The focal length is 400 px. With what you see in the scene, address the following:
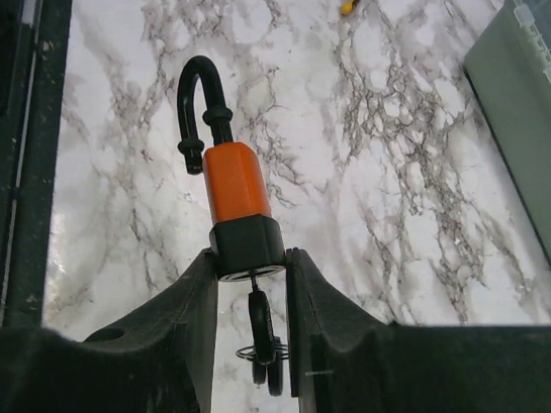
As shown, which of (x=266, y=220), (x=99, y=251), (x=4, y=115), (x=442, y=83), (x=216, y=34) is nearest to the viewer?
(x=266, y=220)

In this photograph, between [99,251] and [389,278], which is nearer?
[99,251]

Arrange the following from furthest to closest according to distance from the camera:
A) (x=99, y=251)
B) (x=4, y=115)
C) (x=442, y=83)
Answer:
(x=442, y=83)
(x=4, y=115)
(x=99, y=251)

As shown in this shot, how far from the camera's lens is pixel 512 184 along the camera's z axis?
485mm

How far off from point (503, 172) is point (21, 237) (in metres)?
0.525

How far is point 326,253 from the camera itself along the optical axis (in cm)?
38.5

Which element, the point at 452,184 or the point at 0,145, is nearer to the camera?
the point at 0,145

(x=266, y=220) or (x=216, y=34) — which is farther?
(x=216, y=34)

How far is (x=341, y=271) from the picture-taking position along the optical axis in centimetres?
38.1

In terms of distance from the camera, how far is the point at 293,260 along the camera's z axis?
128 mm

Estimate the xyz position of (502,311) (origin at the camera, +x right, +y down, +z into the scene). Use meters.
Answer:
(0.239, 0.110, 0.412)

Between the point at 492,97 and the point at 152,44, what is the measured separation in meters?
0.415

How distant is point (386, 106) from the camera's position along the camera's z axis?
0.479 meters

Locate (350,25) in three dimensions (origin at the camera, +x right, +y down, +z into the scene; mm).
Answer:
(98, -237, 517)

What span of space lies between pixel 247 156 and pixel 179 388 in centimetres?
7.3

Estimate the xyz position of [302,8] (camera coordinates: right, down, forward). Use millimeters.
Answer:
(35, -254, 506)

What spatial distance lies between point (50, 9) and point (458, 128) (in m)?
0.488

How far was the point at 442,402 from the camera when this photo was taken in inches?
1.19

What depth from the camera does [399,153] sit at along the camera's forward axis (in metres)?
0.456

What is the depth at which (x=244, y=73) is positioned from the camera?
44.1cm

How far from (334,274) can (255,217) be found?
274 mm

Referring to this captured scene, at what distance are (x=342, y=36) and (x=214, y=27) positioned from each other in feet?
0.536

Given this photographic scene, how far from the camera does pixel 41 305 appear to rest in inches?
12.06
